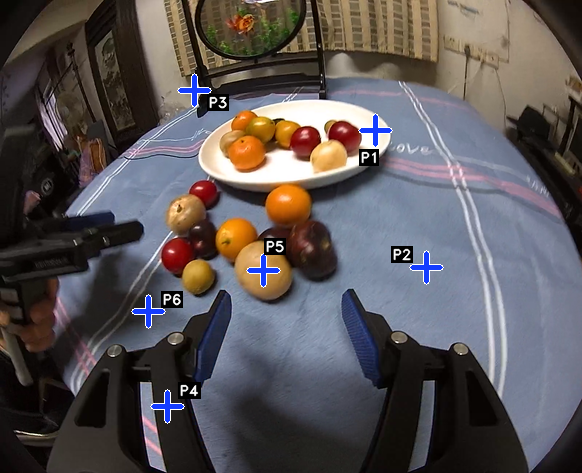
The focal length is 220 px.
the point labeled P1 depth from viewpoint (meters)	0.263
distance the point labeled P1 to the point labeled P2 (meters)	0.204
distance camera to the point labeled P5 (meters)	0.136
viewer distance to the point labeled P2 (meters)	0.151
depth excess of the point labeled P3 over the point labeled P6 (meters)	1.015
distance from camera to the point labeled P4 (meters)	0.042
